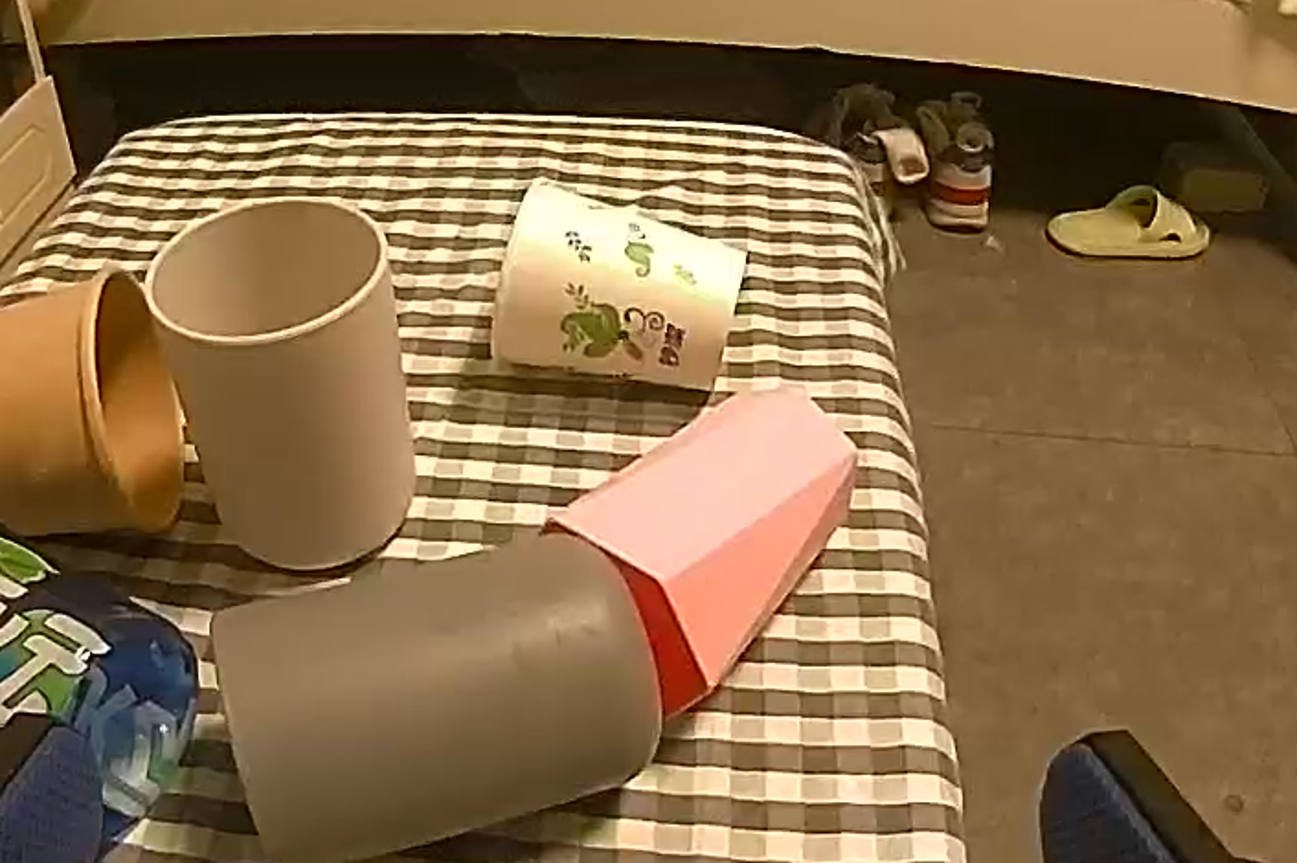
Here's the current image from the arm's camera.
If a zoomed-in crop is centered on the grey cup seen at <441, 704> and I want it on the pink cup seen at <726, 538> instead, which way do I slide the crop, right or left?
Right
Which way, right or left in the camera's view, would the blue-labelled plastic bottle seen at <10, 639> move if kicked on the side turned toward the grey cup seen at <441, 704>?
Left
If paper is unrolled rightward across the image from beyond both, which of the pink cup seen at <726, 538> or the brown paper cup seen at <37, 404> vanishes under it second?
The pink cup
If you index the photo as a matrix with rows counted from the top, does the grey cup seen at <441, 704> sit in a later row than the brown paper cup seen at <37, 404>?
Yes
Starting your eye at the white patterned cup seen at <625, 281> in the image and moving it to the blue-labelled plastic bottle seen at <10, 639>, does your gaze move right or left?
Left
